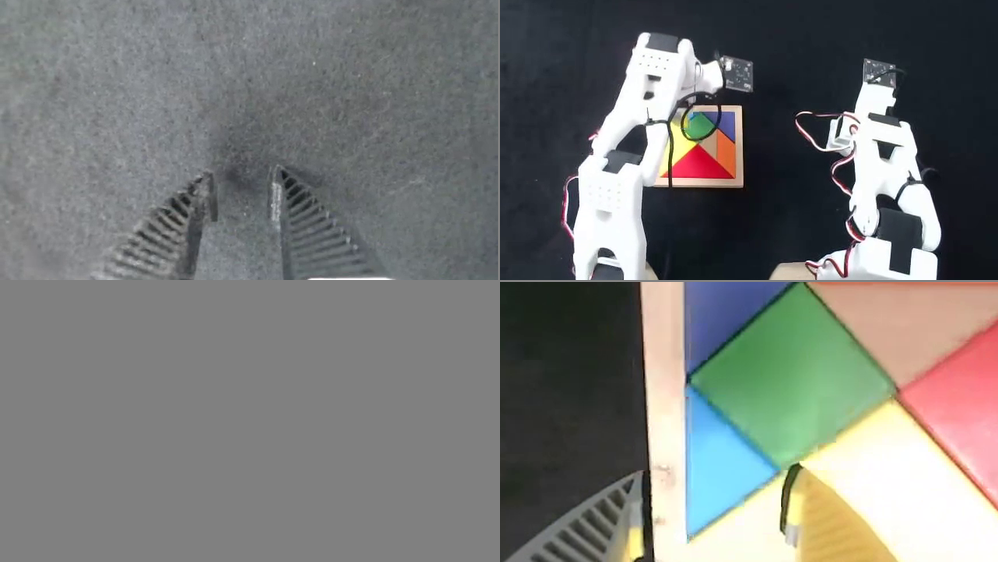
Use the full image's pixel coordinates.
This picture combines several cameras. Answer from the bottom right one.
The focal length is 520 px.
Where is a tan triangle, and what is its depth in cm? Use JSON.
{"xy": [919, 323], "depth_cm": 12.3}
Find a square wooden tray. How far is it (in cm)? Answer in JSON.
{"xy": [656, 312], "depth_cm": 13.2}
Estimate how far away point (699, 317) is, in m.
0.130
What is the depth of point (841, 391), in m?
0.133
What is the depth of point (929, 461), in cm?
13.8
